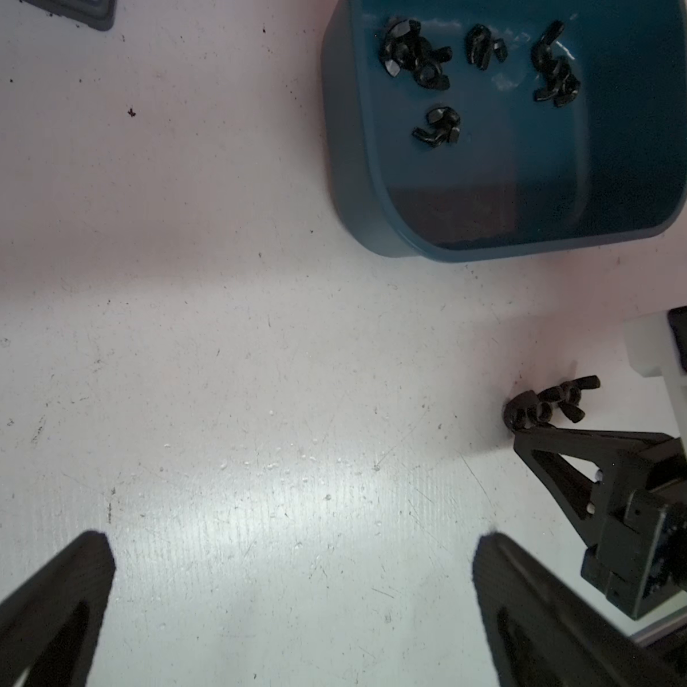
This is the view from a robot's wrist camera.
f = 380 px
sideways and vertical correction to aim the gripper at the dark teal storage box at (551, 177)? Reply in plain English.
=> The lateral and vertical move bringing the gripper in line with the dark teal storage box at (551, 177) is 20.2 centimetres to the right and 5.8 centimetres up.
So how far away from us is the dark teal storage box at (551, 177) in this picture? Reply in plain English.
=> The dark teal storage box at (551, 177) appears at a camera distance of 29.7 centimetres.
